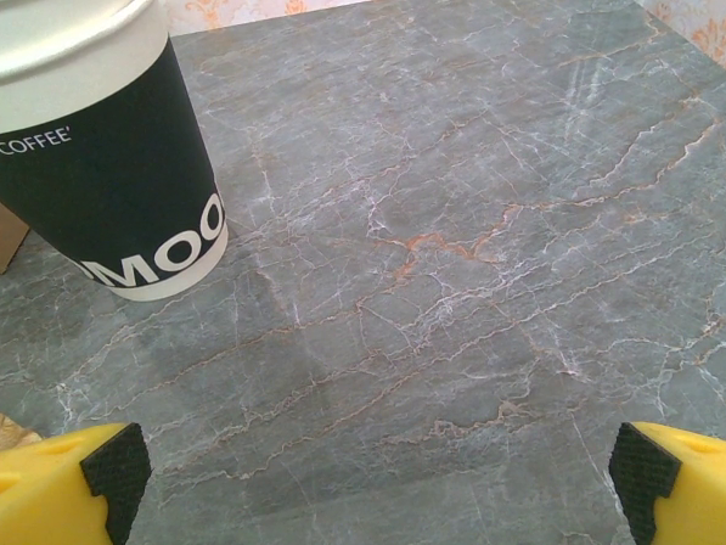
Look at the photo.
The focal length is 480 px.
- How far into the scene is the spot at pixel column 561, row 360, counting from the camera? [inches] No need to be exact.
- I'd estimate 7 in.
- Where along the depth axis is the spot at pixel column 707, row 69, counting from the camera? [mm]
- Somewhere near 270 mm.
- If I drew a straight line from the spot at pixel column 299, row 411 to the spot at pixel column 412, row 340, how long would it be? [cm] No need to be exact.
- About 5 cm.
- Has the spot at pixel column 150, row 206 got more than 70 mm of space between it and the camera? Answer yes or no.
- Yes.
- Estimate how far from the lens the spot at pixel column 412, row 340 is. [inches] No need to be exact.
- Estimated at 7 in.
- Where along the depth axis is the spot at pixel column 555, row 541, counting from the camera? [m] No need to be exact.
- 0.14 m or so.
